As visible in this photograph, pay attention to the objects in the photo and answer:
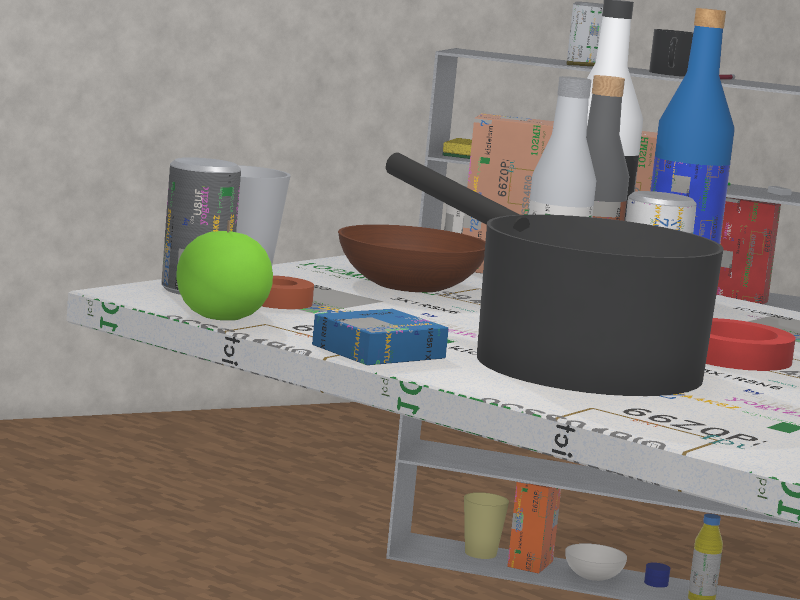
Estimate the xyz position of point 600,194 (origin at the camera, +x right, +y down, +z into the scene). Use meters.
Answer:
(0.191, -0.100, 1.847)

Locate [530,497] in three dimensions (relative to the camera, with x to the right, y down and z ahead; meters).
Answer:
(0.242, 0.367, 3.607)

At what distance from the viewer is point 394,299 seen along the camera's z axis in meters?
1.877

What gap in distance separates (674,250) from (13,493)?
2.373 metres

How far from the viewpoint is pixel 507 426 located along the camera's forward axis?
4.917 feet

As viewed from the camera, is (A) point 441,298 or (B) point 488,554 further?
(B) point 488,554

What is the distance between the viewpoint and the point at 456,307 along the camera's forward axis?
1.867 metres

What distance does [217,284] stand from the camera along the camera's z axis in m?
1.665

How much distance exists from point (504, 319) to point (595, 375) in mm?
91

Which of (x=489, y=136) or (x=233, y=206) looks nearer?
(x=233, y=206)

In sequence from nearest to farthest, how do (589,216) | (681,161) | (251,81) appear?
1. (589,216)
2. (681,161)
3. (251,81)

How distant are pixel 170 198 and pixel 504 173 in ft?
1.338

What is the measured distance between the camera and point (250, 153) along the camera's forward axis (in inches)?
177.44

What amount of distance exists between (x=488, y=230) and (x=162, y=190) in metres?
2.862

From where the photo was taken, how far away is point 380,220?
15.498 feet

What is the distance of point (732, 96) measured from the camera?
17.055 ft

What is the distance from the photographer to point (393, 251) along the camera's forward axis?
1.875m
